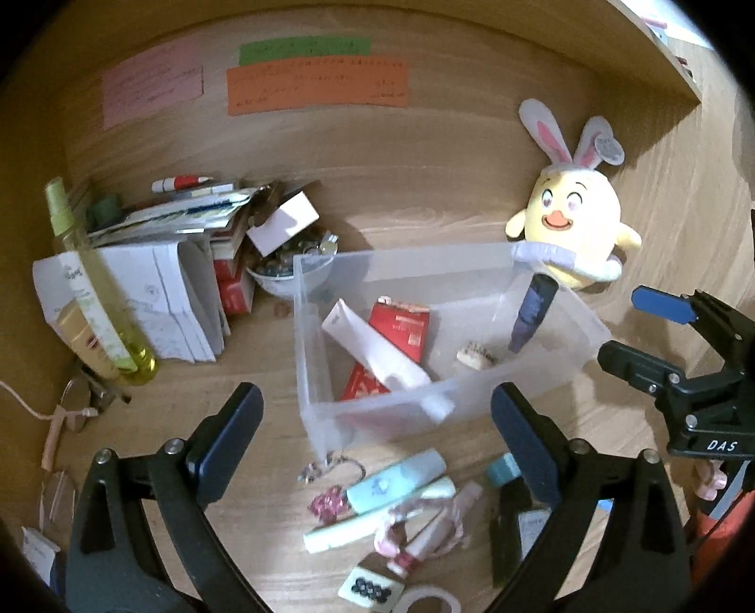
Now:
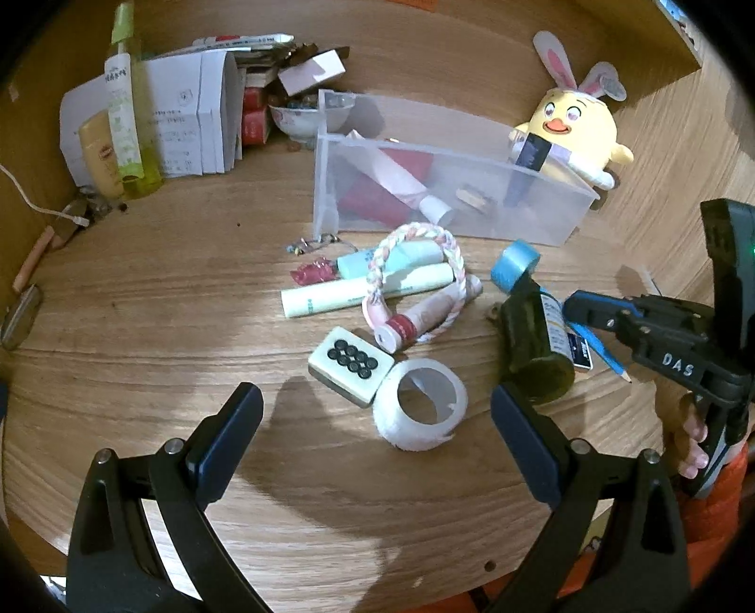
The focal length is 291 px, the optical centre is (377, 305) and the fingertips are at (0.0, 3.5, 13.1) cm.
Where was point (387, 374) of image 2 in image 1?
[399, 596]
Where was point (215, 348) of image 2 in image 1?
[257, 575]
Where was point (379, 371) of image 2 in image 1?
[392, 596]
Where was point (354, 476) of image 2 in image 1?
out of view
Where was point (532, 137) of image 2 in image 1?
[537, 283]
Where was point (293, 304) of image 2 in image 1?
[315, 547]
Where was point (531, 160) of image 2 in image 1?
[536, 311]
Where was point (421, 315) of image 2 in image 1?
[425, 546]
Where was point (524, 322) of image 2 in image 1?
[514, 542]
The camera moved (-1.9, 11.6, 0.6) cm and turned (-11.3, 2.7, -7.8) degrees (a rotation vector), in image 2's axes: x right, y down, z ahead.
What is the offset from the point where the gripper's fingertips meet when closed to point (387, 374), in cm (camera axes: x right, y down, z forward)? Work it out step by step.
Same point in image 1: (399, 596)
Lens distortion: too large to triangulate
Depth by eye ≈ 13.0 cm
Right of the camera = (x - centre x) · depth / focal length = (387 - 377) · 13.0 / 291 = 0.4 cm
Down from the camera = (y - centre y) · depth / focal length = (374 - 305) · 13.0 / 291 = 3.1 cm
Offset = (right, down, depth) - fingertips = (0.4, 3.1, 13.0) - (0.0, 3.5, 13.1) = (0.4, -0.4, -0.1) cm
Would closing now pinch that exact spot? yes
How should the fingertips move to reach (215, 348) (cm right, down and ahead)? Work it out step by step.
Same point in image 1: (257, 575)
Lens distortion: too large to triangulate
Depth by eye ≈ 13.8 cm
Right of the camera ≈ -8.7 cm
Down from the camera ≈ 2.3 cm
Offset = (right, down, depth) - fingertips = (-8.7, 2.3, 13.8) - (0.0, 3.5, 13.1) = (-8.7, -1.2, 0.7) cm
Would closing now pinch that exact spot? no
